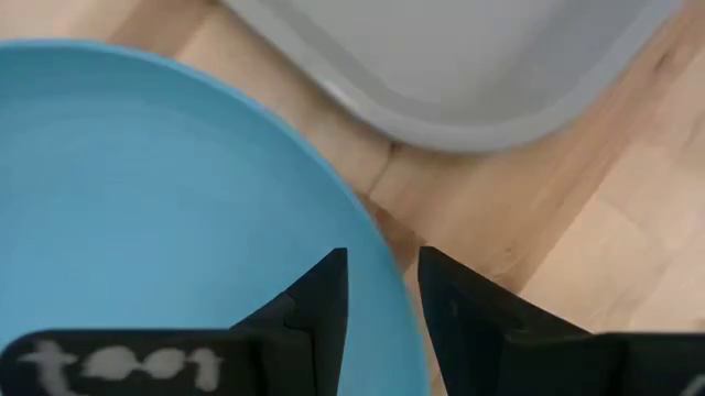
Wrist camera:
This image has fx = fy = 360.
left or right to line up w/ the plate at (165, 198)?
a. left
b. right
a
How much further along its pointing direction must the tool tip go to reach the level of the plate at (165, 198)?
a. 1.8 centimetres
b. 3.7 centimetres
b
